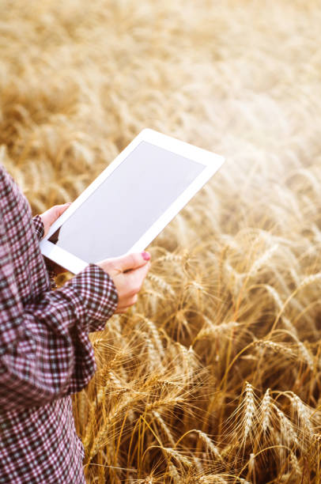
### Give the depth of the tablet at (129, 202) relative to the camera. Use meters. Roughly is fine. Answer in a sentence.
Looking through the camera, the tablet at (129, 202) is about 0.84 m away.

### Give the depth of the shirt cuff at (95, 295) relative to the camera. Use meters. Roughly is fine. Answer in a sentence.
Looking through the camera, the shirt cuff at (95, 295) is about 0.70 m away.

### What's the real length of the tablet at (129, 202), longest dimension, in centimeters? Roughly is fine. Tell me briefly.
Lengthwise, the tablet at (129, 202) comes in at around 25 cm.

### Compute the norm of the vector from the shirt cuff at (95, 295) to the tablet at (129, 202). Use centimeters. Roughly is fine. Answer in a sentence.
The actual distance between the shirt cuff at (95, 295) and the tablet at (129, 202) is close to 18 cm.

